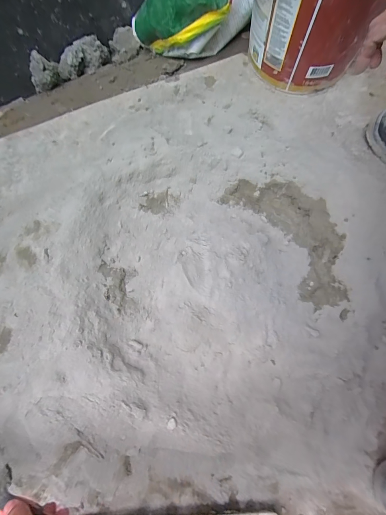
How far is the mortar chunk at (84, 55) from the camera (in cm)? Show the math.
Opposite edges: (58, 72), (108, 49)
Real size ≈ 15.6 cm
Size in pixels = √((108 - 58)² + (72 - 49)²) = 55 px
Focal length ≈ 260 px
Depth = focal length × real size / size in pixels = 260 × 15.6 / 55 = 73.7 cm
